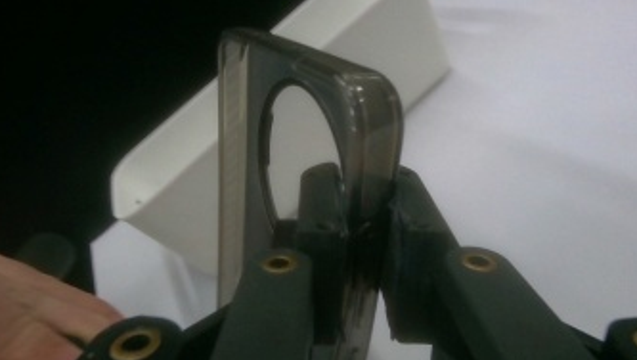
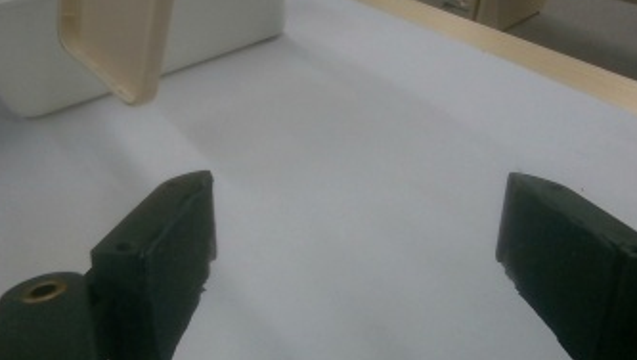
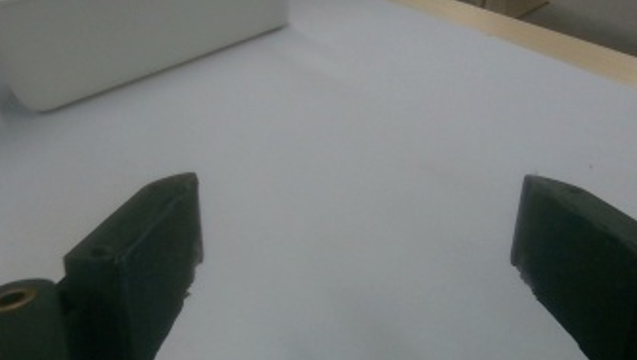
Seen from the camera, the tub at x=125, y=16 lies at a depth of 33.5 cm.
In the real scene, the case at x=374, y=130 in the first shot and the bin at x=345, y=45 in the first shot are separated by 21.6 cm, point to point.
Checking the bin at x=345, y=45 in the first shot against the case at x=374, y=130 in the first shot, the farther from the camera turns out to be the bin.
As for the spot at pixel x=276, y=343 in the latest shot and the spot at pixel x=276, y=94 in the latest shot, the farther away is the spot at pixel x=276, y=94 in the latest shot.
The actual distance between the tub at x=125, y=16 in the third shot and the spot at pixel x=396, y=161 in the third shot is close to 25.0 cm.
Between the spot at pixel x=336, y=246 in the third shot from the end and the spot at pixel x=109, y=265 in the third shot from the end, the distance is 43.2 cm.
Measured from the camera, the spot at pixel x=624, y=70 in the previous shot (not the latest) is 168.8 cm away.
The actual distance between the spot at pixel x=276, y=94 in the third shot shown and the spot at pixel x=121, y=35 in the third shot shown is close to 13.8 cm.
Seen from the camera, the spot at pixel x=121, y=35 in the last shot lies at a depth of 34.2 cm.
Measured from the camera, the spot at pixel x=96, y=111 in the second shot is 34.6 cm away.
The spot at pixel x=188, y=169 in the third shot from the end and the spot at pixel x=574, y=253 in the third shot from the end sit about 22.4 cm from each other.
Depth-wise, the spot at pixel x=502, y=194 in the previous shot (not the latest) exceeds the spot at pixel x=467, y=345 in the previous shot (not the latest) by 7.0 cm.
